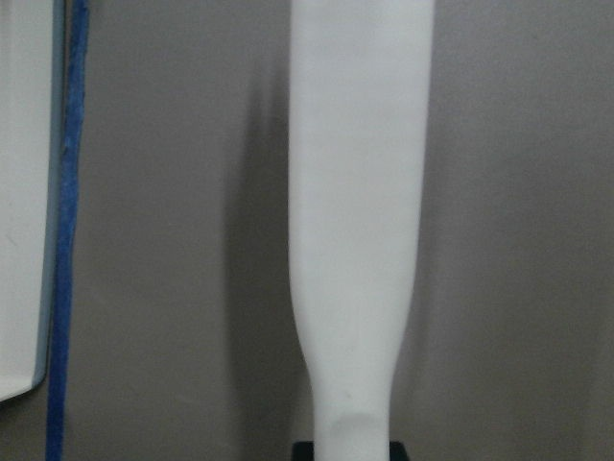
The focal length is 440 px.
<question>Is the separation between point (198, 386) and the camera under 100 millimeters? True or false?</question>
<answer>false</answer>
<question>distance camera point (64, 322)
(Unit: millimetres) A rough figure will do.</question>
<answer>242 millimeters</answer>
<question>Which is closer to the camera if you compare point (358, 258) and point (498, 206)?</question>
<answer>point (358, 258)</answer>
<question>What depth does the camera see point (473, 165) at (millimetres)? A rough figure will do.</question>
<answer>234 millimeters</answer>
<question>Please report the distance between the lens and point (222, 327). (Unit: millimetres) A rough figure will do.</question>
<answer>241 millimeters</answer>
